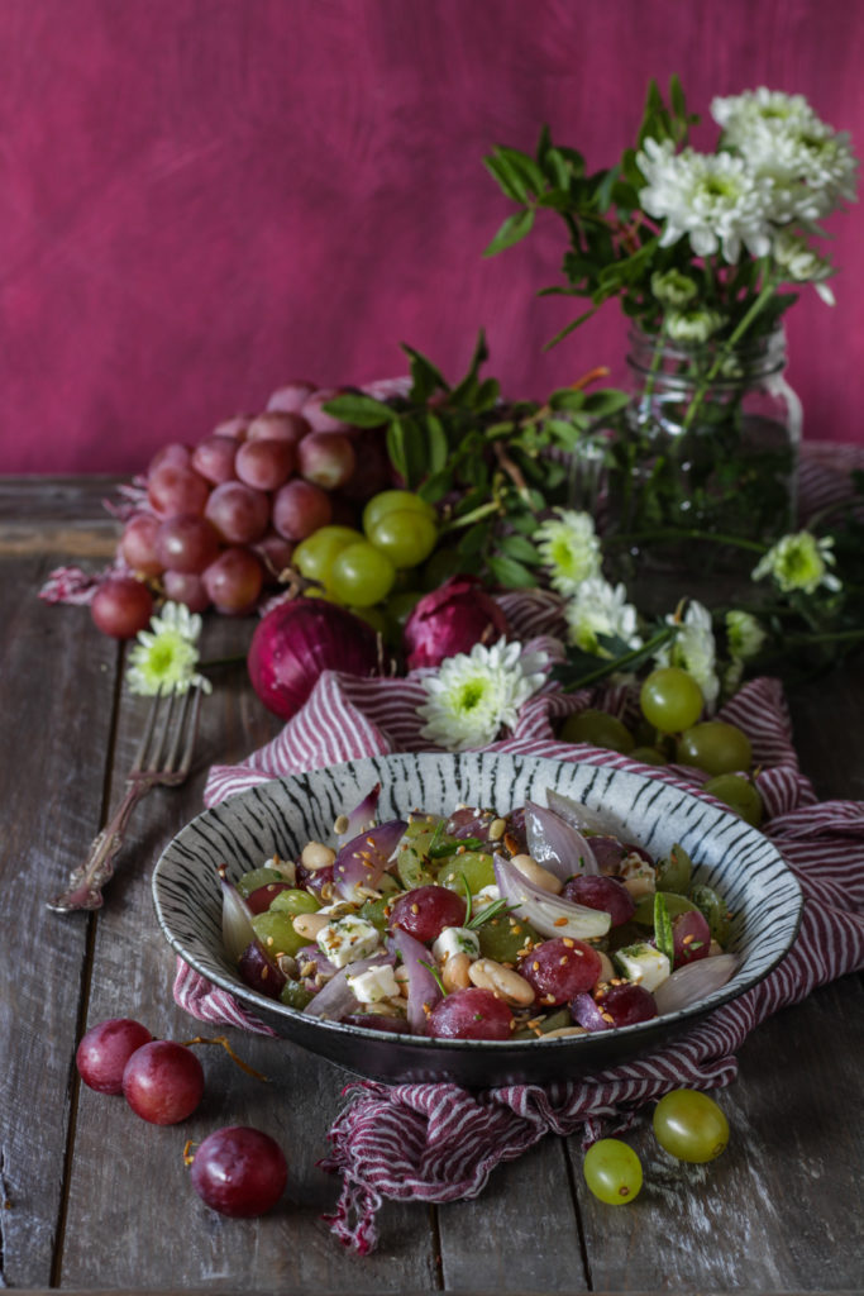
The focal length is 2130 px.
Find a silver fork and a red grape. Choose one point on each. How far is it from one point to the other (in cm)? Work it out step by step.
Silver fork: at (139, 781), depth ≈ 80.4 cm
Red grape: at (239, 1172), depth ≈ 58.9 cm
Gap in the image plane ≈ 11.1 cm
Depth gap = 80.4 - 58.9 = 21.5 cm
Total distance = √(gap in the image plane² + depth gap²) = √(11.1² + 21.5²) = 24.2 cm
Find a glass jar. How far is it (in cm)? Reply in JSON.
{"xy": [703, 451], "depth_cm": 91.5}
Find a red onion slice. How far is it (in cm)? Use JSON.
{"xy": [548, 906], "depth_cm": 60.7}
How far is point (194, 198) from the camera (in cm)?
104.1
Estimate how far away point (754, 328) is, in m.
0.900
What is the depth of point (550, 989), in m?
0.591
